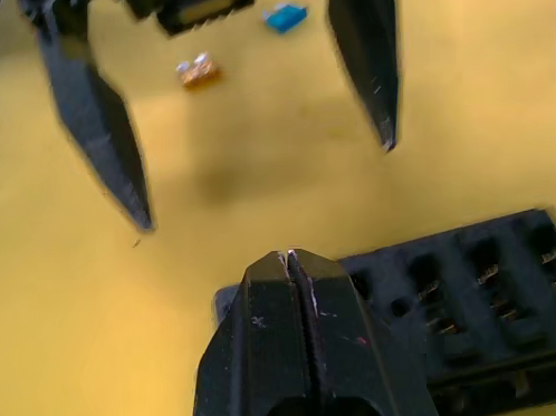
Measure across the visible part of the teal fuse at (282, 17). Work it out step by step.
Physical span ≈ 2.0 cm
Opposite edges: (268, 27), (303, 5)
Span in the image = sqrt((303 - 268)^2 + (27 - 5)^2) = 41 px
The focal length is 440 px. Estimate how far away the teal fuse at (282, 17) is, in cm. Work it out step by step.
Depth = focal length * physical span / span in the image = 440 * 2.0 / 41 = 21.5 cm
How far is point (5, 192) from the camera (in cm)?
18.8
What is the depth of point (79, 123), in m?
0.128
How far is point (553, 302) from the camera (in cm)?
9.7
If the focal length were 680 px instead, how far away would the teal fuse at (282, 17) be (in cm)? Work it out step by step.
Depth = focal length * physical span / span in the image = 680 * 2.0 / 41 = 33.2 cm
